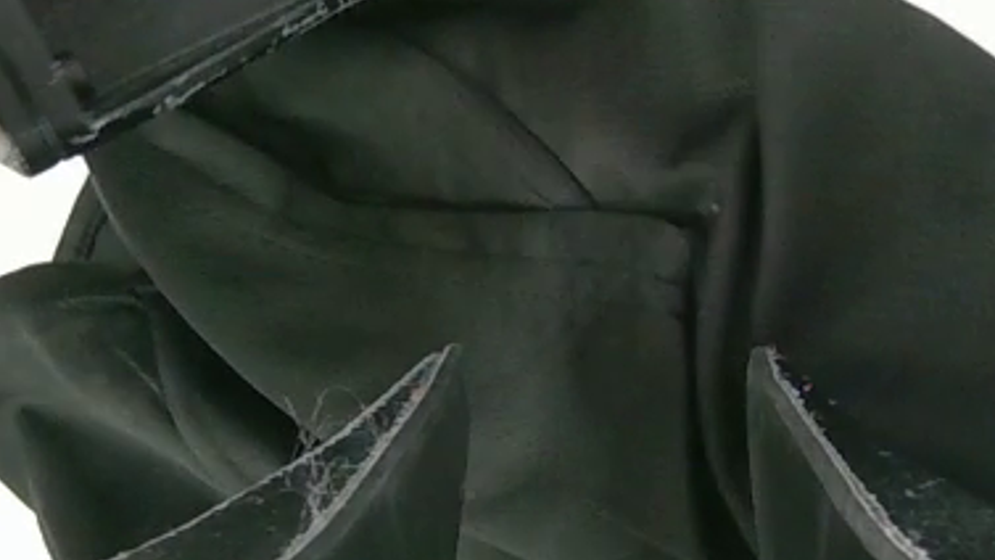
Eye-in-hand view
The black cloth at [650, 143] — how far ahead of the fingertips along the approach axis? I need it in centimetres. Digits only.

4.3

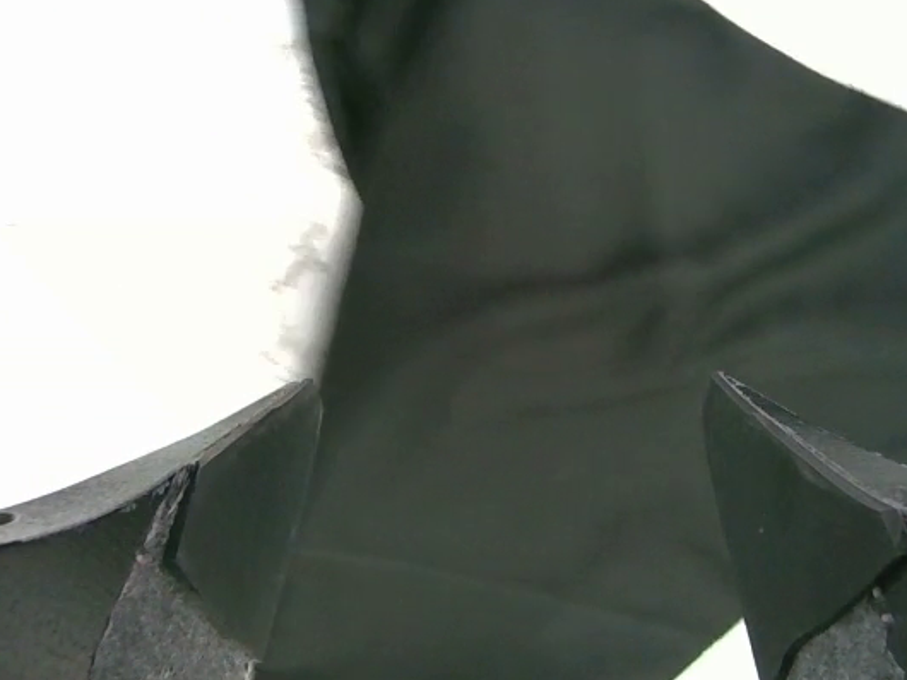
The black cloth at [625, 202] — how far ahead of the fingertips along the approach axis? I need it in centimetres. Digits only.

11.9

